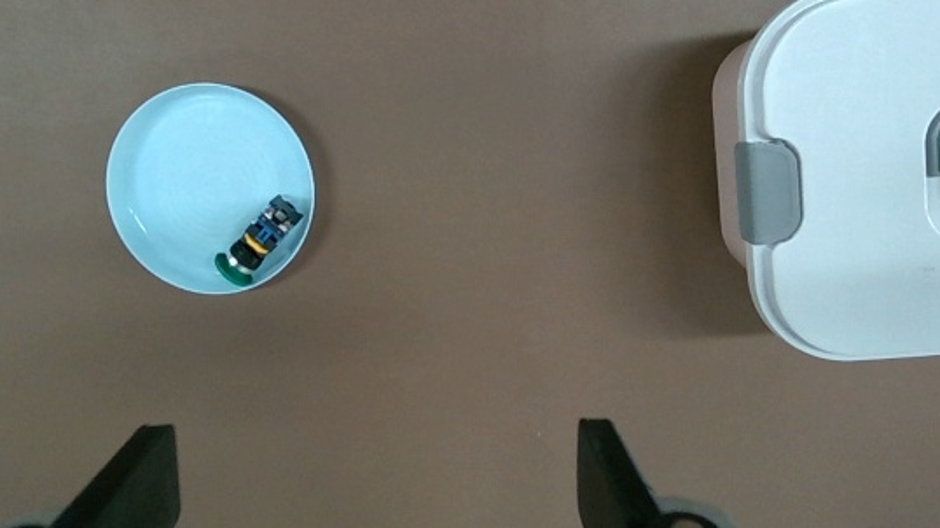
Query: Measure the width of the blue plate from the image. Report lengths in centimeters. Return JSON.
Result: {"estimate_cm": 18}
